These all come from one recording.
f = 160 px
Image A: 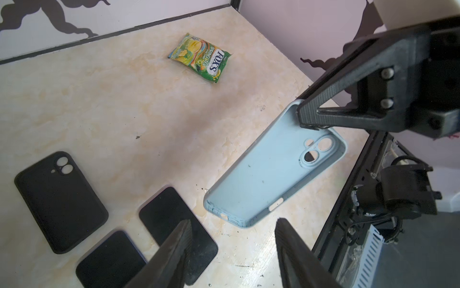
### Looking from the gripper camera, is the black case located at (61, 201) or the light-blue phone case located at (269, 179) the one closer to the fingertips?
The light-blue phone case

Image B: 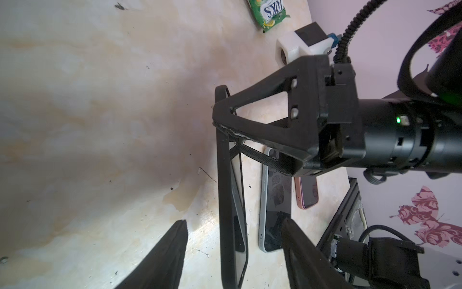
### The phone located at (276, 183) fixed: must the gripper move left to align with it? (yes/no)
No

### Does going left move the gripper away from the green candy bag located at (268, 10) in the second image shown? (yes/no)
Yes

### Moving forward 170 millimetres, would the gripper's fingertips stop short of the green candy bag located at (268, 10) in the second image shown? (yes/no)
Yes

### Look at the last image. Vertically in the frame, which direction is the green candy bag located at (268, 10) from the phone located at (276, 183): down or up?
Up

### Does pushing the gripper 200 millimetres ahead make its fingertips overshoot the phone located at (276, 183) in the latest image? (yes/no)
Yes

